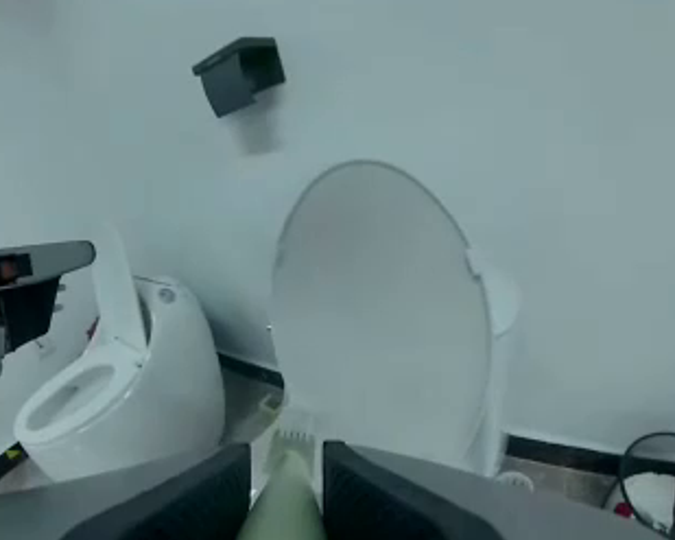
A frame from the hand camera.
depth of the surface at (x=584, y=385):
63.0 centimeters
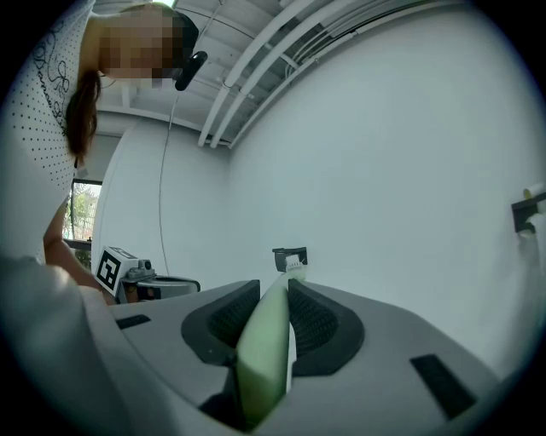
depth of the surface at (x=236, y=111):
139.2 centimeters
